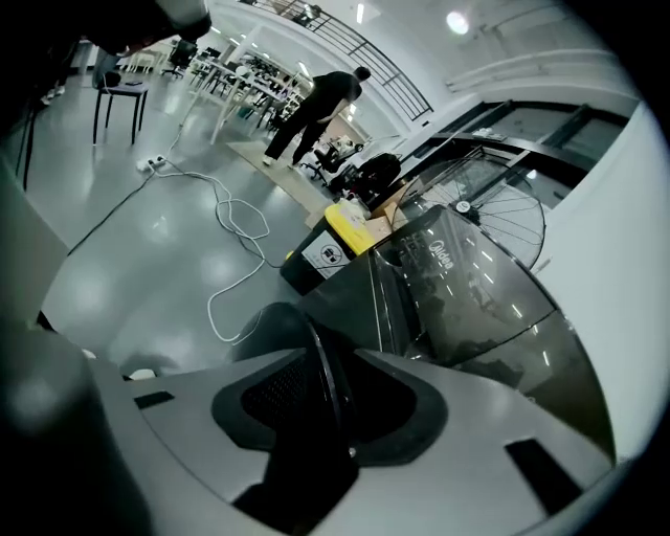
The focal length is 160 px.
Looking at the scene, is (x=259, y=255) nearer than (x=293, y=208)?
Yes

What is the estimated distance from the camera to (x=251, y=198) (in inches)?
48.24

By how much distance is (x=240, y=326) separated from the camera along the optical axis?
68.7cm

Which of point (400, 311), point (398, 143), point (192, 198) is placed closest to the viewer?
point (400, 311)

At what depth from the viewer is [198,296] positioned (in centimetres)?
60.1

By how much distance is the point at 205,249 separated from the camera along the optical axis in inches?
28.82

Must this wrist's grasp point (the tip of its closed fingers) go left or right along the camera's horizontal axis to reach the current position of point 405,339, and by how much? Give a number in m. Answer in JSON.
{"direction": "right", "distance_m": 0.073}

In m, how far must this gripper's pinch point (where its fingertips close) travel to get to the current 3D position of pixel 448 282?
0.12

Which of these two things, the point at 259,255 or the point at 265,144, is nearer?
the point at 259,255

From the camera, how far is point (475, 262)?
11.1cm

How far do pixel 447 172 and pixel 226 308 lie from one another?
290.7cm

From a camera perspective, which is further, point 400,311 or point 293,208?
point 293,208

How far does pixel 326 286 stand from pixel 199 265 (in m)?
0.76

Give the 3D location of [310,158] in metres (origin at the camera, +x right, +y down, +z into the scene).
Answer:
(-0.528, -3.018, 3.616)

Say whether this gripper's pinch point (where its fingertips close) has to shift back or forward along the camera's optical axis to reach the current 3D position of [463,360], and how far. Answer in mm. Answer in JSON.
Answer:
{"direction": "back", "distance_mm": 26}

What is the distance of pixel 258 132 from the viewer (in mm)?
2222

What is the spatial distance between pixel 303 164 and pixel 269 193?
6.453ft

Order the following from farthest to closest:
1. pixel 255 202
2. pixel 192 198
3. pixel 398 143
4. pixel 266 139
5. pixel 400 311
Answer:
pixel 398 143
pixel 266 139
pixel 255 202
pixel 192 198
pixel 400 311

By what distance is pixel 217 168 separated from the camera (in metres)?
1.07

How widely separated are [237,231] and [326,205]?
5.956 feet

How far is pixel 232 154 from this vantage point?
1.34m

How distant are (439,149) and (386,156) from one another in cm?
105.4

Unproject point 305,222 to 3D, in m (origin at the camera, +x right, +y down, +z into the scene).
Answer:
(-0.276, -0.550, 1.663)

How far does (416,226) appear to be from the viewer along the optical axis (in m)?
0.20

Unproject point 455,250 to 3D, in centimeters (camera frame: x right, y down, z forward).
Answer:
(12.7, -2.2, 13.4)

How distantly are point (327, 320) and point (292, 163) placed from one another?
3149 millimetres

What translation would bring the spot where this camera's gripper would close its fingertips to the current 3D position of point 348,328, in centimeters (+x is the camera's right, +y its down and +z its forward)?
(2.9, 1.5, 8.1)
